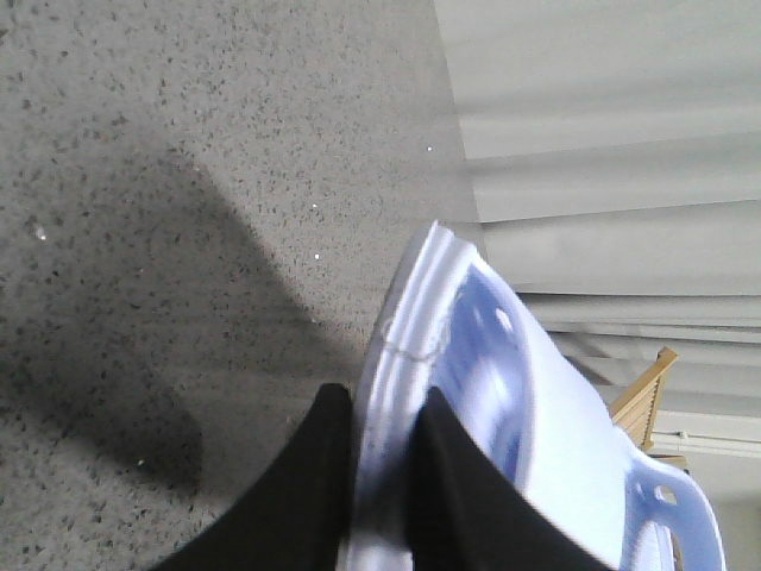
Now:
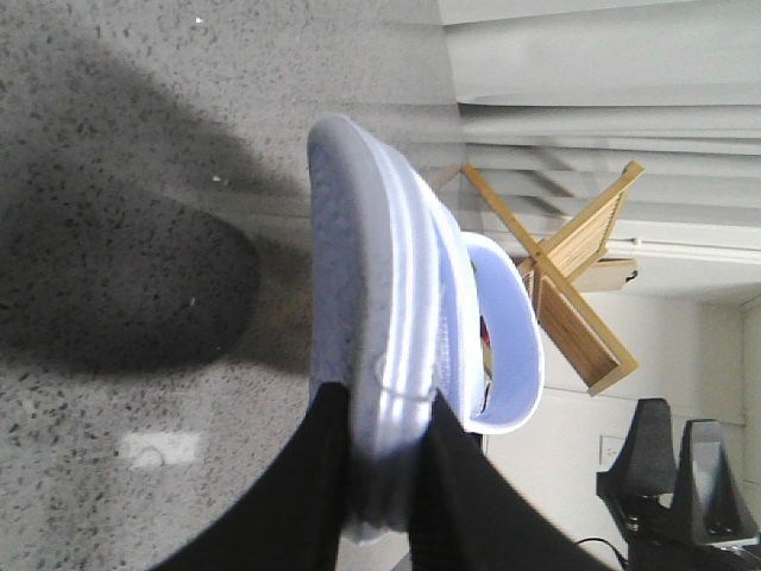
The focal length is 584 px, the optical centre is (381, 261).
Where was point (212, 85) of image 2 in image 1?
[317, 246]
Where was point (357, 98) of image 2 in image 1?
hidden
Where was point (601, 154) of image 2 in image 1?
[634, 341]
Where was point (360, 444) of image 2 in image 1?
moved
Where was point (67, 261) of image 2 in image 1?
[220, 356]
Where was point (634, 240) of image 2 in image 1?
[680, 434]
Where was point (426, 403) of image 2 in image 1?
moved
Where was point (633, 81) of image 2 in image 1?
[655, 272]
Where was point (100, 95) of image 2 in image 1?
[254, 243]
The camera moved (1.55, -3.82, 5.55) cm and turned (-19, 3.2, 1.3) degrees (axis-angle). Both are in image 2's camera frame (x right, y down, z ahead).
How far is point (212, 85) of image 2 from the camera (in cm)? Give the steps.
Same point in image 1: (317, 246)
Lens distortion: small
With the camera's turn undone = (317, 246) rotated by (19, -3.2, -1.3) degrees = (275, 44)
Parallax in x = 275 − 212 = 63 px
Pixels from centre = 275 − 381 = -106 px
Depth = (focal length × move right − pixels from centre × move ahead) / parallax = (584 × 1.55 − (-106) × 5.55) / 63 = (905.2 − (-588.3)) / 63 = 1493.5 / 63 = 23.7 cm
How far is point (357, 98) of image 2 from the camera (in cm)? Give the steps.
Same point in image 1: hidden, so can't triangulate
Estimated depth ≈ 41.7 cm
